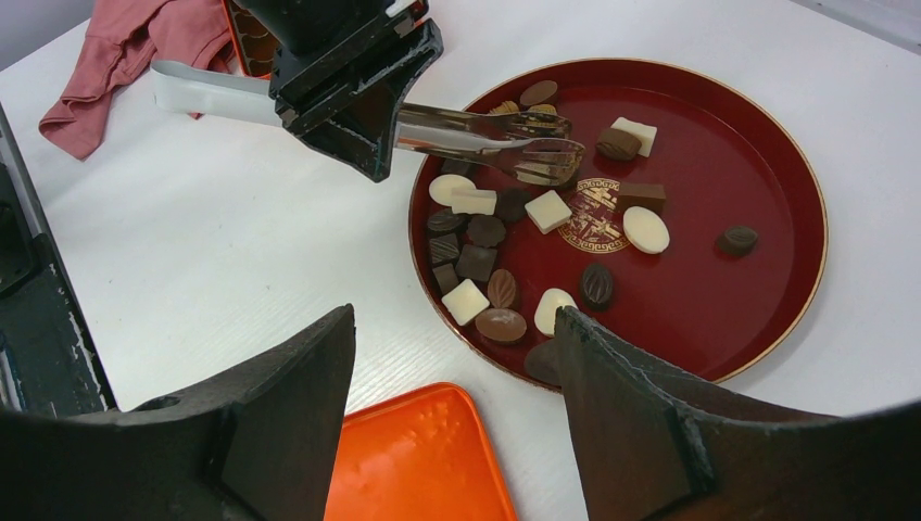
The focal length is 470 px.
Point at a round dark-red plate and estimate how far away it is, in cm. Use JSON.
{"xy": [708, 306], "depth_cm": 33.0}
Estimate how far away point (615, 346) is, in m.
0.105
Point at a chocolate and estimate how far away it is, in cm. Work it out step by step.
Location: (500, 322)
Edge pixels: (476, 326), (526, 326)
Size in the image = 526 − 476 = 50 px
Real size ≈ 3.5 cm
Depth = focal length × real size ÷ size in the image = 470 × 3.5 ÷ 50 = 32.9 cm
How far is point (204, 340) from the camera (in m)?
0.392
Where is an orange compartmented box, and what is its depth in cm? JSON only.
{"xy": [417, 471], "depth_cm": 31.4}
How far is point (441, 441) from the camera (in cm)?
32.0
